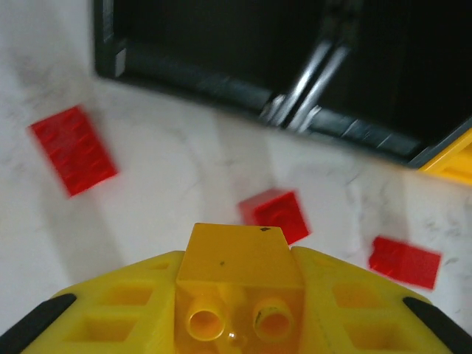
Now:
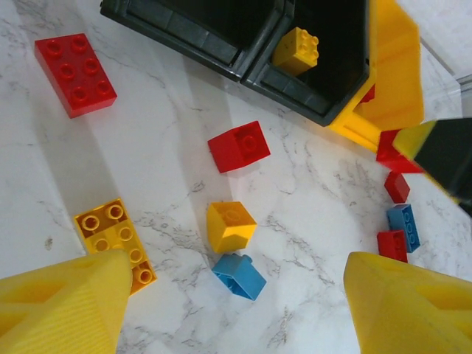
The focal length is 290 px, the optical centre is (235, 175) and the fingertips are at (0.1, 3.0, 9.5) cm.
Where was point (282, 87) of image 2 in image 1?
[342, 131]
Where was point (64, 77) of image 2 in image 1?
[57, 162]
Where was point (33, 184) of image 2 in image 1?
[42, 268]
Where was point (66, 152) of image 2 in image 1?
[72, 232]
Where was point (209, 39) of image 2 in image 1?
[229, 87]
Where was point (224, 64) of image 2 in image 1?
[254, 112]
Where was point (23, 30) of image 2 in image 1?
[26, 106]
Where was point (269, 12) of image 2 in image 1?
[312, 47]
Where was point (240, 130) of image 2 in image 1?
[269, 206]
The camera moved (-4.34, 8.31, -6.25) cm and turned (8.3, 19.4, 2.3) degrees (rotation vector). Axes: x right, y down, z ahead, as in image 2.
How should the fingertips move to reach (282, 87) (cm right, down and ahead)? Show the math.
In image 1: (342, 131)
Lens distortion: small
With the camera's turn undone = (342, 131) rotated by (-8.3, -19.4, -2.3) degrees = (238, 173)
Parallax in y = 173 − 87 = 86 px
Pixels from centre = 173 − 175 = -2 px
Depth = (focal length × move down − pixels from centre × move ahead) / parallax = (290 × 8.31 − (-2) × (-6.25)) / 86 = (2409.9 − 12.5) / 86 = 2397.4 / 86 = 27.9 cm
Right of the camera = (x − centre x) × depth / focal length = (282 − 235) × 27.9 / 290 = 4.5 cm
Down from the camera = (y − centre y) × depth / focal length = (87 − 175) × 27.9 / 290 = -8.5 cm
From the fingertips = (right, down, depth) − fingertips = (4.5, -8.5, 27.9) − (0.1, 3.0, 9.5) = (4.4, -11.5, 18.4) cm
Between the fingers? no
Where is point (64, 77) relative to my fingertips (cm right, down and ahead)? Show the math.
In image 1: (57, 162)
Lens distortion: small
With the camera's turn undone = (57, 162) rotated by (-8.3, -19.4, -2.3) degrees = (-124, 220)
Parallax in x = -124 − 64 = -188 px
Pixels from centre = -124 − 235 = -359 px
Depth = (focal length × move right − pixels from centre × move ahead) / parallax = (290 × (-4.34) − (-359) × (-6.25)) / (-188) = (-1258.6 − 2243.75) / (-188) = -3502.35 / (-188) = 18.6 cm
Right of the camera ≈ -11.1 cm
Down from the camera ≈ -6.4 cm
From the fingertips = (right, down, depth) − fingertips = (-11.1, -6.4, 18.6) − (0.1, 3.0, 9.5) = (-11.2, -9.4, 9.1) cm
Between the fingers? no
